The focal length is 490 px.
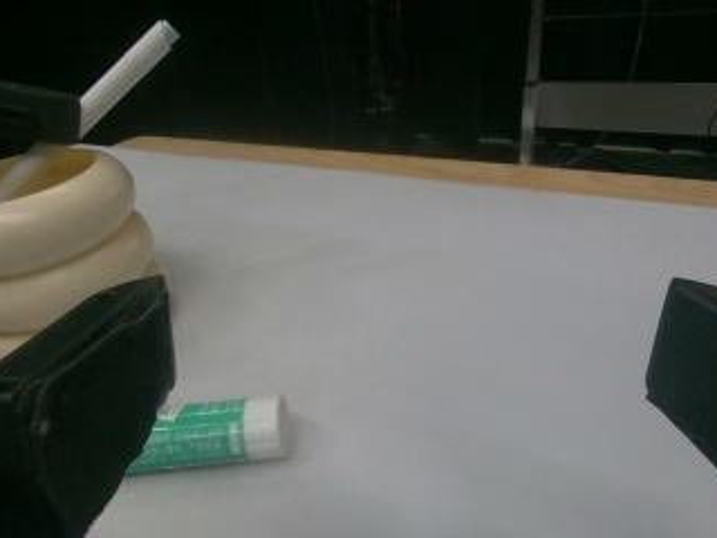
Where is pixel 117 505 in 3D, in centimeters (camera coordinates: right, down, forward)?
(-9.6, 9.5, 19.4)

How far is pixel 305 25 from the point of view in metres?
1.483

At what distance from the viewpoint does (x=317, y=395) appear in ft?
0.764

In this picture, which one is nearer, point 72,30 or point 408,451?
point 408,451

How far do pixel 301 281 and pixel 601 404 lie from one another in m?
0.185

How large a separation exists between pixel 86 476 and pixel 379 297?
0.235m

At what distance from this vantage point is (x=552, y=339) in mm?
247

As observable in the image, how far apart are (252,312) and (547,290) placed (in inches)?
6.87

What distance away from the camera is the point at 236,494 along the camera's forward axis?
19.4 cm

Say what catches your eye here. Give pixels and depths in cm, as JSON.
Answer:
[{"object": "glue stick", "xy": [211, 431], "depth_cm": 19.4}, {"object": "pot", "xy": [30, 254], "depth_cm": 21.9}, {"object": "pen", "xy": [124, 70], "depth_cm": 24.9}]

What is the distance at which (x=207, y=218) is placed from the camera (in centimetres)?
41.2

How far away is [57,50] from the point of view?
97.9 centimetres

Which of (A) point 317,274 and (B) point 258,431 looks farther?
(A) point 317,274

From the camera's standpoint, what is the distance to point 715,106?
1.382 m

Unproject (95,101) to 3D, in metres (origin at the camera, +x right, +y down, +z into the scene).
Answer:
(-0.134, -0.085, 0.246)

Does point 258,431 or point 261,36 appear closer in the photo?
point 258,431

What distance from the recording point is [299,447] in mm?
210

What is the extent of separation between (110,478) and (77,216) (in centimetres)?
19.3
